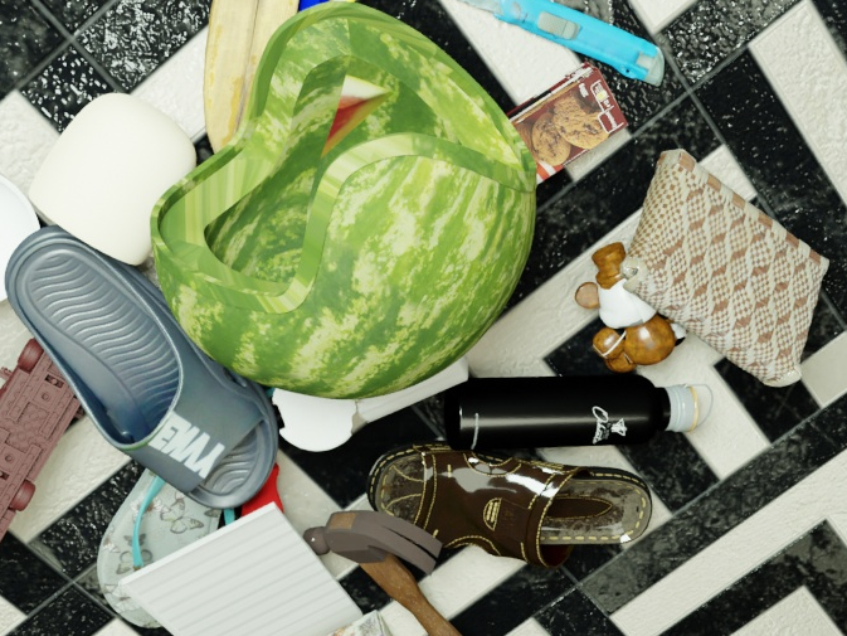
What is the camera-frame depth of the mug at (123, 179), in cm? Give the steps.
Edge pixels: (149, 103), (80, 239)
Actual span across the line of sight ≈ 10.9 cm
Apparent span = √((149 - 80)² + (239 - 103)²) = 153 px
Focal length ≈ 1150 px
Distance = focal length × actual span / apparent span = 1150 × 10.9 / 153 = 81.9 cm
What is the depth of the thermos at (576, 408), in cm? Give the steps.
Edge pixels: (444, 414), (708, 408)
Actual span across the line of sight ≈ 22.6 cm
Apparent span = √((708 - 444)² + (414 - 408)²) = 264 px
Distance = focal length × actual span / apparent span = 1150 × 22.6 / 264 = 98.4 cm
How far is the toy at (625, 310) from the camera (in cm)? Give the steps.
Edge pixels: (593, 253), (666, 357)
Actual span across the line of sight ≈ 10.5 cm
Apparent span = √((666 - 593)² + (357 - 253)²) = 127 px
Distance = focal length × actual span / apparent span = 1150 × 10.5 / 127 = 95.1 cm
